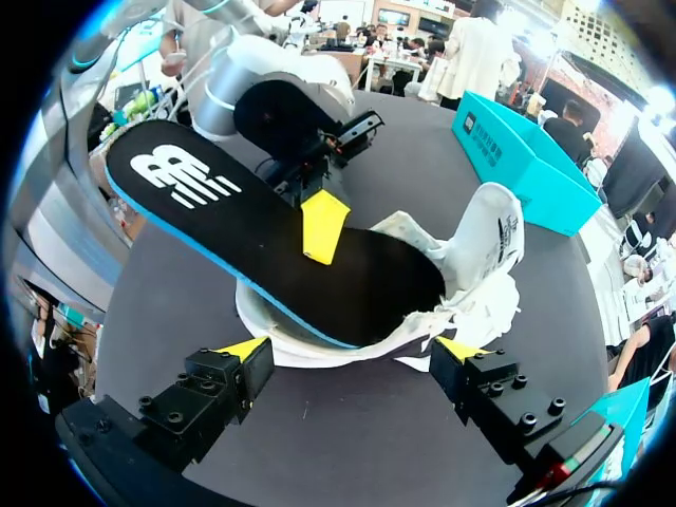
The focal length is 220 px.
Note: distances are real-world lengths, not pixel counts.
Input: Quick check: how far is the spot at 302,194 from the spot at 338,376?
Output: It comes to 16.9 cm.
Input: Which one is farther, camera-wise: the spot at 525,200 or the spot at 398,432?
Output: Probably the spot at 525,200.
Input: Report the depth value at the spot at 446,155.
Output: It's roughly 43.2 cm from the lens.
